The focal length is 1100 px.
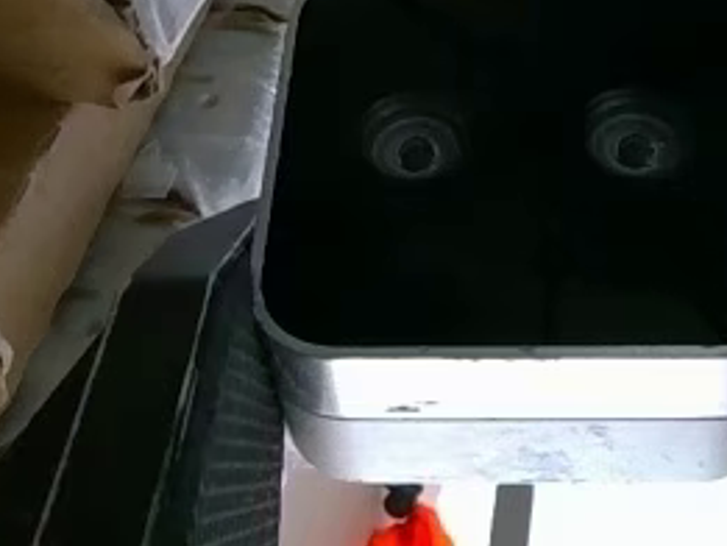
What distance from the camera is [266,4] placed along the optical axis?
21.3 centimetres

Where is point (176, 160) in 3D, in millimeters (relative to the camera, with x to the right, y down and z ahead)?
(-31, -19, 185)

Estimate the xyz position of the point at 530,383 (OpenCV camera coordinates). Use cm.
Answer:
(1.2, 0.8, 8.3)

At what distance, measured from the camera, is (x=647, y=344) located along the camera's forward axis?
0.082m

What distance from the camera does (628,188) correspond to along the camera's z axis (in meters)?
0.089

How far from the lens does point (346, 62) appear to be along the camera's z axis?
0.320 feet

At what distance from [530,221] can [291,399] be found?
0.077ft

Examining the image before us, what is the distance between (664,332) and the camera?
0.082m

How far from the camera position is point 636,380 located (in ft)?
0.267

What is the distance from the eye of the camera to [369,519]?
0.524 m

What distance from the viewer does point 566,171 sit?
9.0 centimetres

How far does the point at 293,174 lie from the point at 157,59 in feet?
0.245

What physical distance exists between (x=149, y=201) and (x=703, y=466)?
111mm

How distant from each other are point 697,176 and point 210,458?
45 millimetres

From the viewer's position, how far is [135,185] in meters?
0.179

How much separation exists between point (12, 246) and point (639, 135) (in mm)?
89

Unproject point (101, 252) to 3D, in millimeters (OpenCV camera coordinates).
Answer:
(-39, -4, 170)
